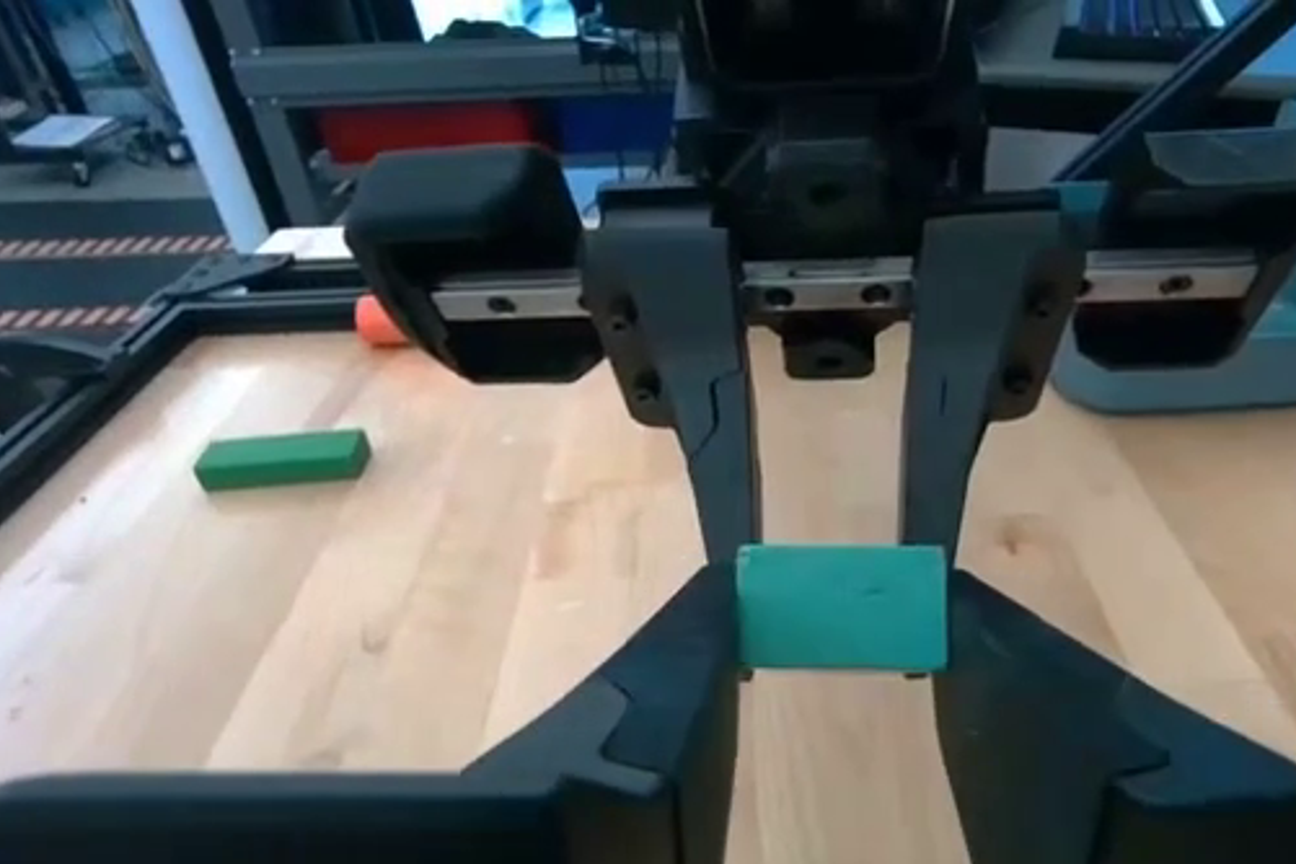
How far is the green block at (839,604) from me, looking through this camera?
0.095 m
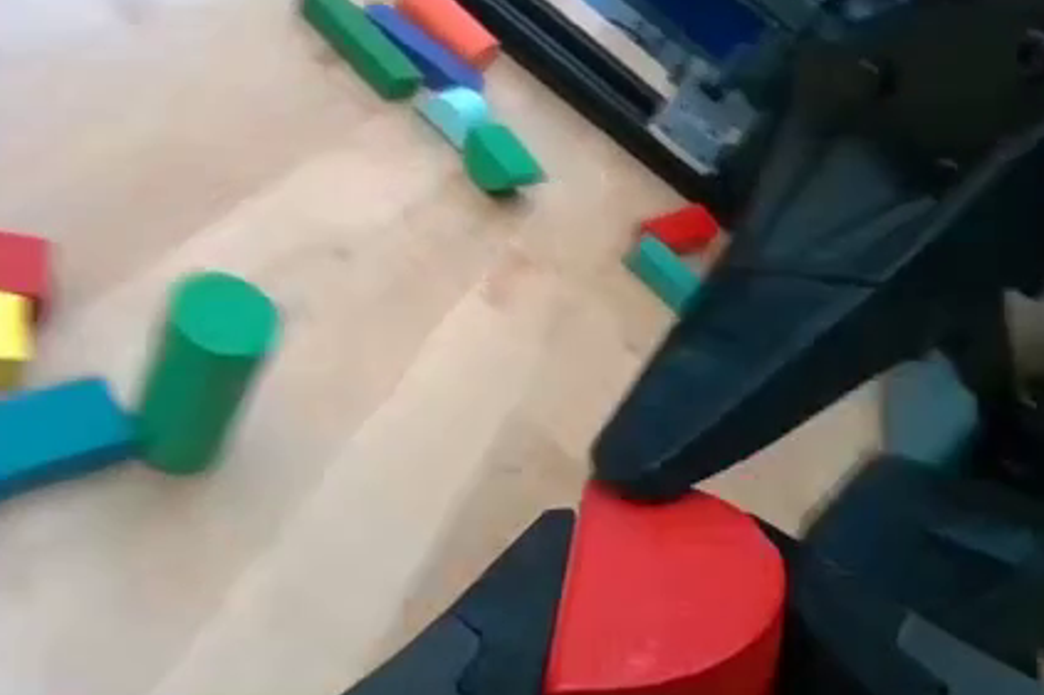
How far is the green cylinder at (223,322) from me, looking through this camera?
0.218 m
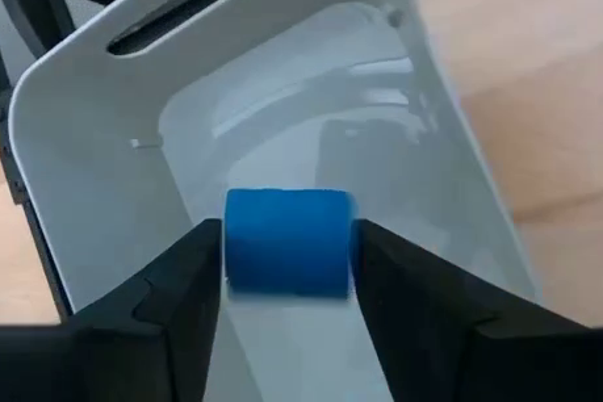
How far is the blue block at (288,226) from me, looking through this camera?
0.096 m
